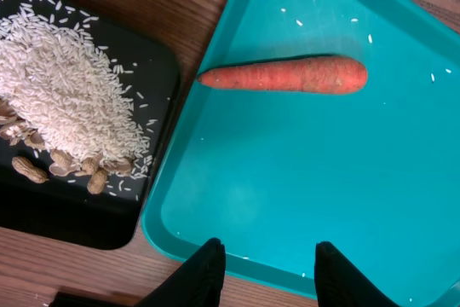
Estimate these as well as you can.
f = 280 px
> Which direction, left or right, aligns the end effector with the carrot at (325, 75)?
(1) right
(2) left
1
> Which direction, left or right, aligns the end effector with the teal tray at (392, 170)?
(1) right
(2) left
1
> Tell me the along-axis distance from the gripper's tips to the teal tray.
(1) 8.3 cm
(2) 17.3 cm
2
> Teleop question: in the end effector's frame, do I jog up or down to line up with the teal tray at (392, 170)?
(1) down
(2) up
1
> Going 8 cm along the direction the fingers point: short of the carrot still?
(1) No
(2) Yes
2
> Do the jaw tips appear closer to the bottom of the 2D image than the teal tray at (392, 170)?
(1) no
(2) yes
2
